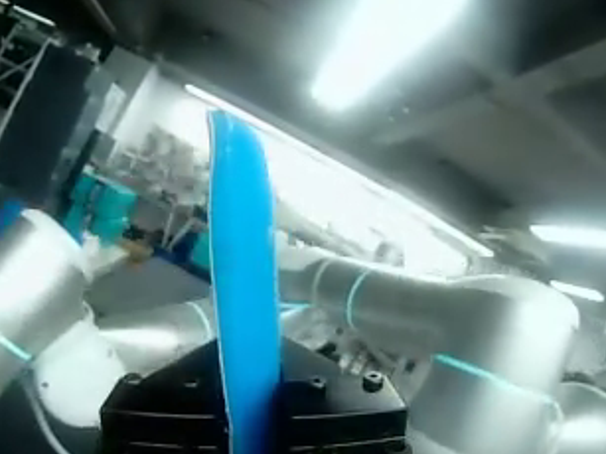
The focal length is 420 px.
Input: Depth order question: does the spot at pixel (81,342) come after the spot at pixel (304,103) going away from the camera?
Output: No
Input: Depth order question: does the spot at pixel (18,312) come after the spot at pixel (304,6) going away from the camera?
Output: No
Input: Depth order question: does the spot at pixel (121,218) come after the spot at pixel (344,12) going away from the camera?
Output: No
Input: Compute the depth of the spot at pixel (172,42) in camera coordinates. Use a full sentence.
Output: The camera is separated from the spot at pixel (172,42) by 569 cm.
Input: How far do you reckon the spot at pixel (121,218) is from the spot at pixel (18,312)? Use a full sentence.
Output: The spot at pixel (18,312) lies at a distance from the spot at pixel (121,218) of about 184 cm.
